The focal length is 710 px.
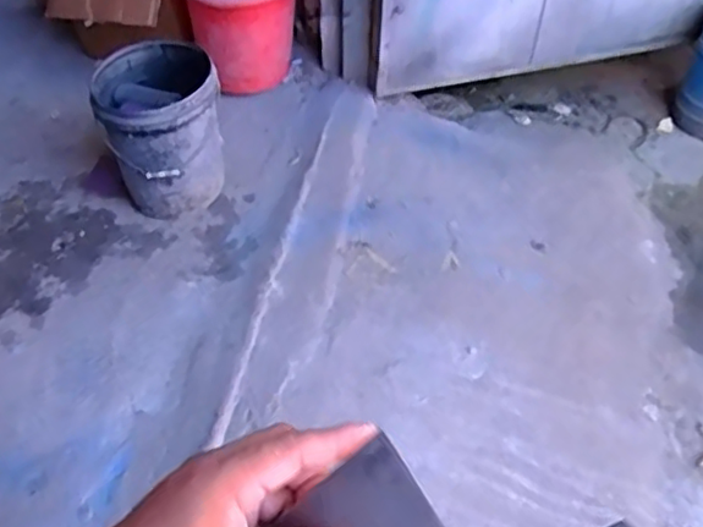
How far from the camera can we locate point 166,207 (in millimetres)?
1862

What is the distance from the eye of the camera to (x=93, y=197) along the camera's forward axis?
1977 mm

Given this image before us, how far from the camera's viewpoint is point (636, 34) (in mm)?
2407

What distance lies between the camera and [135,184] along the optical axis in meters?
1.810

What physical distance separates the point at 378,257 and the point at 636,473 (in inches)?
28.86

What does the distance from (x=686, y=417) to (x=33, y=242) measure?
165.6 cm

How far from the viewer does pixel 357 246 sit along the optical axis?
6.165 feet

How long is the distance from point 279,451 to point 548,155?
2166 mm

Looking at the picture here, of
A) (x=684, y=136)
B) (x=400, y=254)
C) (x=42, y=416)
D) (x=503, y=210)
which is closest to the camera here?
(x=42, y=416)

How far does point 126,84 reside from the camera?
1.816 metres

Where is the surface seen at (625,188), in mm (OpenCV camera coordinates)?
(775, -217, 2259)

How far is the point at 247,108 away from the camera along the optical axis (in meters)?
2.230

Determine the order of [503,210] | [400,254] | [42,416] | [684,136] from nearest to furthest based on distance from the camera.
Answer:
1. [42,416]
2. [400,254]
3. [503,210]
4. [684,136]

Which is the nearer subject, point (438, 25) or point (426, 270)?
point (426, 270)

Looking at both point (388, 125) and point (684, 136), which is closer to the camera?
point (388, 125)

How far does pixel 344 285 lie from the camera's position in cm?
179.5

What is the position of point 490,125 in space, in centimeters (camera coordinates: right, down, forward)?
(43.3, -44.8, 243.1)

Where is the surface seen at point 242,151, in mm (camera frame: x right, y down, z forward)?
(-328, -335, 2096)

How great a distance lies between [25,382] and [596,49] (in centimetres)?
197.0

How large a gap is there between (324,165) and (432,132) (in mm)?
401

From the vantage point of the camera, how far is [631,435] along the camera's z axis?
5.567ft

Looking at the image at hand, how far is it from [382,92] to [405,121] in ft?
0.381

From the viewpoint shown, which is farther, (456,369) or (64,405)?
(456,369)
